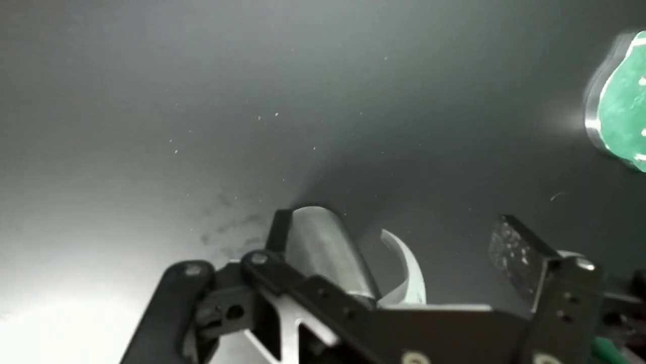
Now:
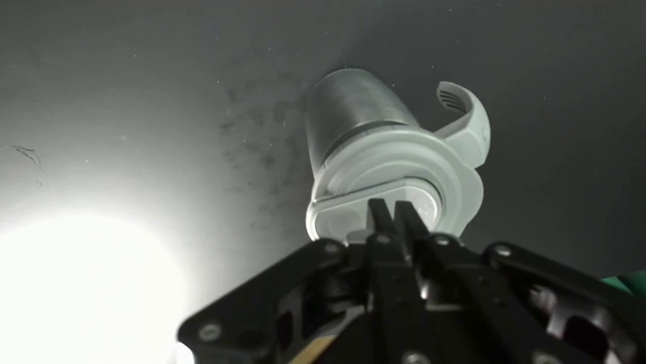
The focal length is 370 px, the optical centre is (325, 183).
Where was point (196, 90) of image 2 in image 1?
[171, 240]
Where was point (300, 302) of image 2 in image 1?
on the gripper
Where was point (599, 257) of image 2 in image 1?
hidden
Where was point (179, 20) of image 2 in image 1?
[154, 185]
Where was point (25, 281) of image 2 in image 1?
out of view
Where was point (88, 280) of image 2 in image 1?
out of view
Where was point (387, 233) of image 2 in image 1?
on the gripper
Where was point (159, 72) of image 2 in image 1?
[136, 229]
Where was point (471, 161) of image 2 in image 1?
hidden
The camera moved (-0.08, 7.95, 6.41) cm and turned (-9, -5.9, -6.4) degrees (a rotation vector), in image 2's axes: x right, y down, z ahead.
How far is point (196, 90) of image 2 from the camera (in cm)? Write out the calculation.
In image 1: (171, 240)
Lens distortion: small
Without the rotation = (171, 240) rotated by (9, 5.9, 6.4) degrees = (213, 166)
Disparity in y = 166 - 90 = 76 px
Pixels from centre = 166 - 183 = -17 px
Depth = (focal length · move down - pixels from centre · move ahead) / disparity = (370 · 7.95 - (-17) · 6.41) / 76 = (2941.5 - (-108.97)) / 76 = 3050.47 / 76 = 40.1 cm
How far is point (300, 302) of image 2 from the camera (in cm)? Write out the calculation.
In image 1: it moves with the camera, so can't triangulate
Depth by eye ≈ 10.3 cm
